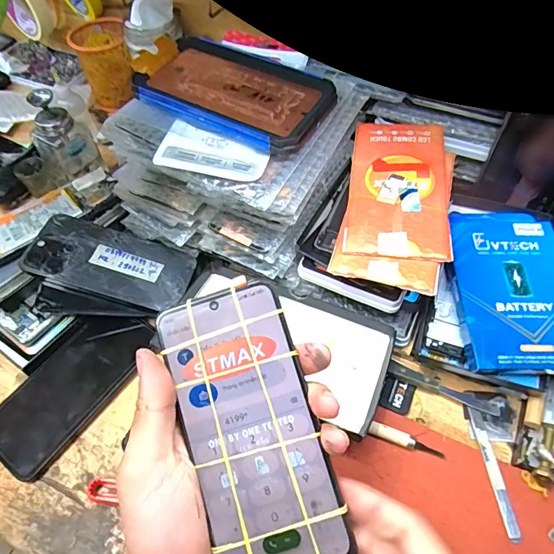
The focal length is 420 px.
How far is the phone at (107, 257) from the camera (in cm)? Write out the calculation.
Opposite edges: (31, 243), (187, 286)
Physical size parallel to the image plane ≈ 16.4 cm
Size in the image = √((187 - 31)² + (286 - 243)²) = 162 px
Distance from the camera = focal length · physical size / size in the image = 420 · 16.4 / 162 = 42.5 cm
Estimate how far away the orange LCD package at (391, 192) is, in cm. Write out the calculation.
Opposite edges: (397, 124), (397, 257)
Physical size parallel to the image plane ≈ 12.4 cm
Size in the image = 257 - 124 = 133 px
Distance from the camera = focal length · physical size / size in the image = 420 · 12.4 / 133 = 39.2 cm
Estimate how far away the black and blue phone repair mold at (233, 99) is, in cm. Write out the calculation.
Opposite edges: (138, 73), (311, 130)
Physical size parallel to the image plane ≈ 16.7 cm
Size in the image = √((311 - 138)² + (130 - 73)²) = 182 px
Distance from the camera = focal length · physical size / size in the image = 420 · 16.7 / 182 = 38.5 cm
